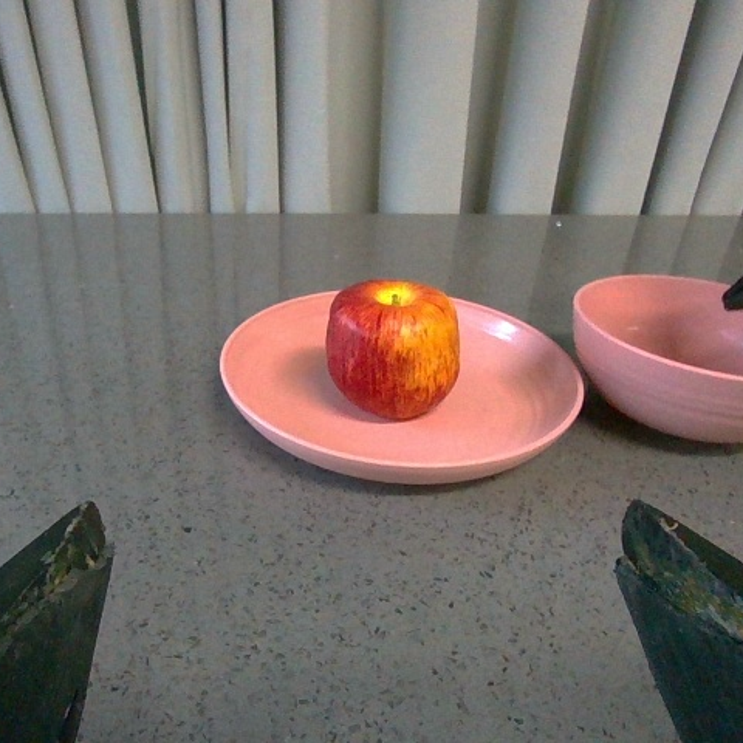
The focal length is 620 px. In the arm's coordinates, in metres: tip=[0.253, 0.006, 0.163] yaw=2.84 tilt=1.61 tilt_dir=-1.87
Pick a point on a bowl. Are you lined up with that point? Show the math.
Bowl: at (684, 389)
Spot straight below the gripper: below the picture
Error right in the picture ≈ 0.174 m
Error up in the picture ≈ 0.169 m
Picture right, in the arm's axes = (cos(yaw), sin(yaw)) = (cos(2.84), sin(2.84)) = (-0.955, 0.297)
Picture up, in the arm's axes = (-sin(yaw), cos(yaw)) = (-0.297, -0.955)
Move = error right * picture right + error up * picture up = 0.174 * (-0.955, 0.297) + 0.169 * (-0.297, -0.955) = (-0.216, -0.110) m
Target = tip + move = (0.253, 0.006) + (-0.216, -0.110) = (0.037, -0.104) m
Distance to move = sqrt((-0.216)^2 + (-0.110)^2) = 0.242 m
Lined up (within 0.02 m)? 0.242 >= 0.02, so no
